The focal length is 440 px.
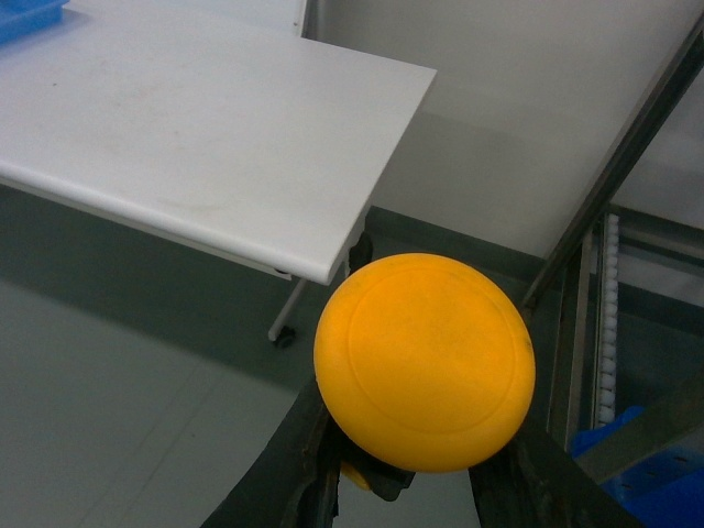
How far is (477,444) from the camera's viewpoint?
66 mm

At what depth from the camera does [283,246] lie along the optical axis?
42.6 cm

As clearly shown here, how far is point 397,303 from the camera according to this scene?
2.93 inches

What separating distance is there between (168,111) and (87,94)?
0.373ft

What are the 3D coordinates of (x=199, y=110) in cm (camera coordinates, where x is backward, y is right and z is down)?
(-57.4, -20.9, -21.5)

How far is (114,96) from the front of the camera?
57.6cm

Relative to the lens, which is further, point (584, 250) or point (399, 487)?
point (584, 250)

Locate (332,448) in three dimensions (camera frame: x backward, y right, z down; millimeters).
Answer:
(-77, -5, 30)

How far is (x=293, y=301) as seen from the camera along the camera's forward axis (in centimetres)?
117.4

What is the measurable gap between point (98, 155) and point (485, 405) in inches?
21.45

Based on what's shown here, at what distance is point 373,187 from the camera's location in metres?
0.50

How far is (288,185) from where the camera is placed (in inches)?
19.36

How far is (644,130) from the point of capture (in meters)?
0.83

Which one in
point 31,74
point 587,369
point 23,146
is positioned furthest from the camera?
point 587,369

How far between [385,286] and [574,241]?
3.633 ft

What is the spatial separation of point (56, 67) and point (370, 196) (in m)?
0.49

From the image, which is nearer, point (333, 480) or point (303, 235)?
point (333, 480)

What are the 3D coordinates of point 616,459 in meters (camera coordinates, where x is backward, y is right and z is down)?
(-0.510, 0.299, 0.215)

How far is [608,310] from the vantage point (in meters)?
0.99

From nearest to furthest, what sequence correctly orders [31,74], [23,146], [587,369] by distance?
[23,146] < [31,74] < [587,369]

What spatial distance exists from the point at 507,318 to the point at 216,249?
40.4 cm

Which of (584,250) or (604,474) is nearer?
(604,474)

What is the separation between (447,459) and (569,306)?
1.07 meters
